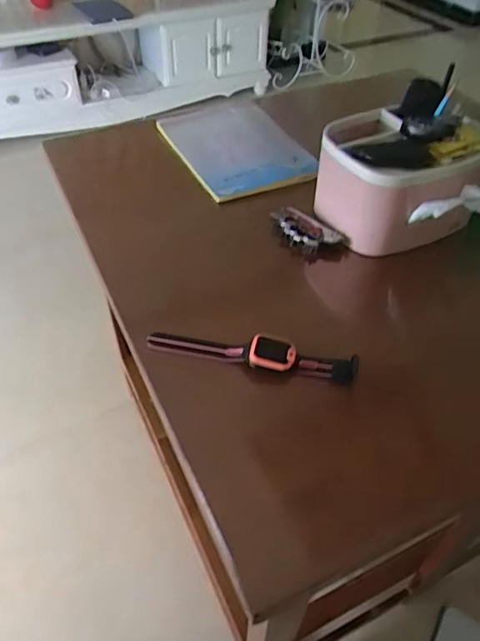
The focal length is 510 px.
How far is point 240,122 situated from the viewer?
2.847 ft

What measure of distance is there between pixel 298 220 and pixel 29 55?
1.942 meters

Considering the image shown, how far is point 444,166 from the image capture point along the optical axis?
60.6 cm

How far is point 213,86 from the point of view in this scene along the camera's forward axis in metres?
2.543

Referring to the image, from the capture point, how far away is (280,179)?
0.764 m

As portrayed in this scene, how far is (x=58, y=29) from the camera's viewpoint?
6.739 feet

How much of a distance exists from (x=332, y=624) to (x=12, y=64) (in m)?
2.237

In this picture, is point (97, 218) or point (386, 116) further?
point (97, 218)

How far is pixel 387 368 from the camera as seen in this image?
1.731 feet

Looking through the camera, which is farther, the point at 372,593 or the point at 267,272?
the point at 372,593

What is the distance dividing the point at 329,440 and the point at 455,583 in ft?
2.479

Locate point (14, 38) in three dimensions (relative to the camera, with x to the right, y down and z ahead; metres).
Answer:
(-0.903, -1.127, 2.045)

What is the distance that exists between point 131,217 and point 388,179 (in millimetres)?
466

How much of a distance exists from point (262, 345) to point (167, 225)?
38.3cm

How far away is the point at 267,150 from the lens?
0.815 meters

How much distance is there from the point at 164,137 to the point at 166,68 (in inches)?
71.50

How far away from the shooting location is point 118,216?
0.881m

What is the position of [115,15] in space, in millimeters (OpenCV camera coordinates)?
(-496, -1212, 2031)

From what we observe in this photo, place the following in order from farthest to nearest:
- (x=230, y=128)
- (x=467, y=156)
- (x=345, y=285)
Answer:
1. (x=230, y=128)
2. (x=345, y=285)
3. (x=467, y=156)

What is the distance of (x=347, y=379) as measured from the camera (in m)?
0.517

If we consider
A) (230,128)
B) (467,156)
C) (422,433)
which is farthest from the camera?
(230,128)

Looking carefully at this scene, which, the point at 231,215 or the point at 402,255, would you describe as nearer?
the point at 402,255

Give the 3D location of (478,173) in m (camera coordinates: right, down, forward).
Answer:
(0.293, -0.180, 0.626)
